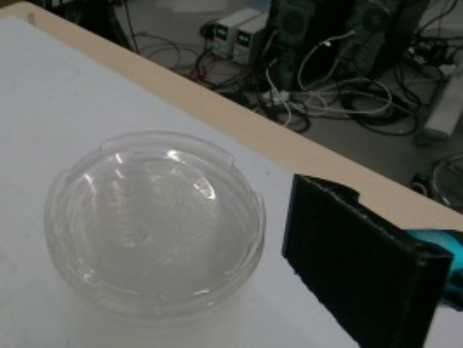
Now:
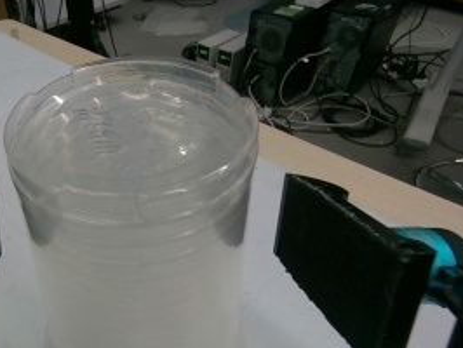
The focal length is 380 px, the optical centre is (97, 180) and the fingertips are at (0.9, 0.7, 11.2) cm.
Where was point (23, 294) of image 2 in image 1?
[41, 291]
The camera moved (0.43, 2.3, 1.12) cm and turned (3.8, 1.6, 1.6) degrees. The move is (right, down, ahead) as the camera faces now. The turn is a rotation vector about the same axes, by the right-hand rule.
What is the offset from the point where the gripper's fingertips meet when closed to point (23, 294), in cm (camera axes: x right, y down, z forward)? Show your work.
Match in image 1: (41, 291)
Lens distortion: small
With the camera's turn undone = (41, 291) rotated by (-3.8, -1.6, -1.6) degrees = (32, 321)
Disparity in y = 321 − 294 = 27 px
Pixels from centre = 321 − 180 = 141 px
Depth = (focal length × move down − pixels from centre × move ahead) ÷ disparity = (380 × 2.3 − 141 × 1.12) ÷ 27 = (874 − 157.92) ÷ 27 = 716.08 ÷ 27 = 26.5 cm
Right of the camera = (x − centre x) × depth ÷ focal length = (23 − 97) × 26.5 ÷ 380 = -5.2 cm
Down from the camera = (y − centre y) × depth ÷ focal length = (294 − 180) × 26.5 ÷ 380 = 8.0 cm
From the fingertips = (right, down, depth) − fingertips = (-5.2, 8.0, 26.5) − (0.9, 0.7, 11.2) = (-6.1, 7.3, 15.3) cm
Between the fingers? no
